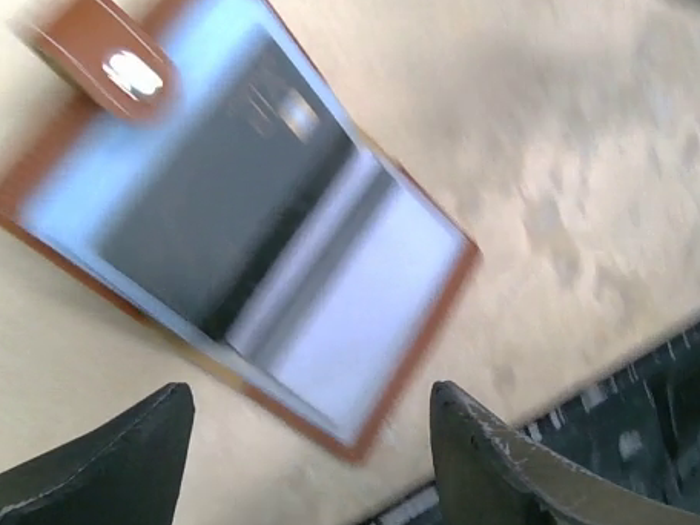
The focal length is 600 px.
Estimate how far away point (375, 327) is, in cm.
22.3
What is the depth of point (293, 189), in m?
0.20
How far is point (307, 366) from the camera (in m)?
0.21
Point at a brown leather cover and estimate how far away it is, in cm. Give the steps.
Position in the image: (91, 36)
Endpoints: (80, 87), (134, 22)
Apparent size = √((134 - 80)² + (87 - 22)²) = 85 px
Real size ≈ 2.2 cm
Depth = focal length · real size / apparent size = 600 · 2.2 / 85 = 15.5 cm
